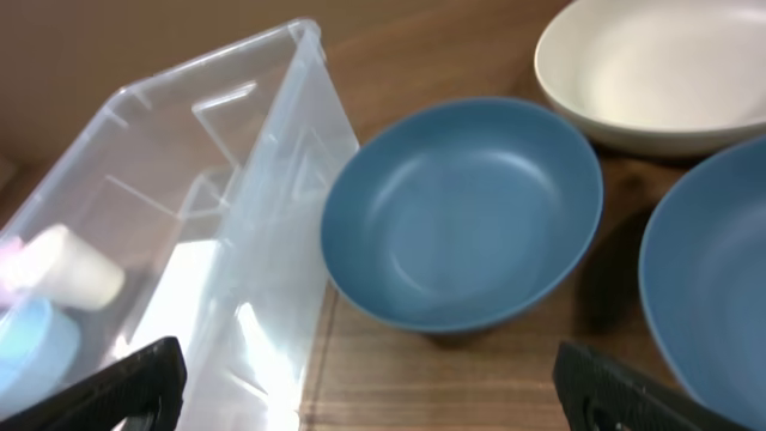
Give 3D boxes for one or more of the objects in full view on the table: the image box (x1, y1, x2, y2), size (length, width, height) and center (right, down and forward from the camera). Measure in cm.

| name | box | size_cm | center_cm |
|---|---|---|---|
| blue bowl | [321, 98, 603, 333] | [19.6, 18.0, 4.2] | [5.4, -0.8, 30.3] |

